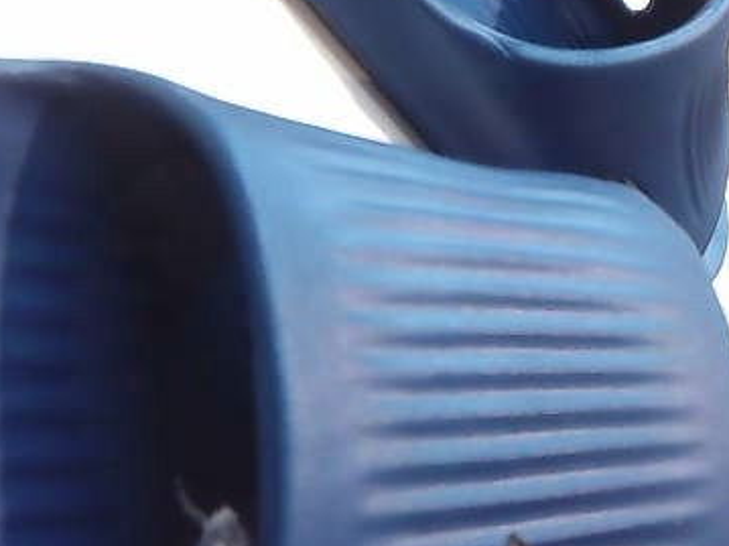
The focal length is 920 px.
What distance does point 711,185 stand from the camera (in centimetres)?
27.9

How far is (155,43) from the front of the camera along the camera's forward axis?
0.598 feet

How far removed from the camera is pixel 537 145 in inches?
9.13

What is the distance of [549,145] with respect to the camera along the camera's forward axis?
0.232m

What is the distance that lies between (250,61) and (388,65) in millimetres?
36

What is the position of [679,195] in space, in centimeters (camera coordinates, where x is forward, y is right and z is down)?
(26.5, 9.3, -2.3)

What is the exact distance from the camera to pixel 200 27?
7.57 inches

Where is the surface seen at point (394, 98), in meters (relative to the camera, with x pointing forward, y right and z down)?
(0.230, 0.008, -0.044)

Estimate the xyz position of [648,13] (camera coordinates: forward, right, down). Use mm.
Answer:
(301, 97, -89)

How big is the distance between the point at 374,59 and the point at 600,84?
0.055m

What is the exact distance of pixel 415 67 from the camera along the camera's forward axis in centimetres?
21.8

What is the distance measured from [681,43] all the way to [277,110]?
98mm

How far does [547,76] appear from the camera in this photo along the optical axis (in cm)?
21.3

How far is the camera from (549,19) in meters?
0.278

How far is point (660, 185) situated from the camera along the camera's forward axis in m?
0.257
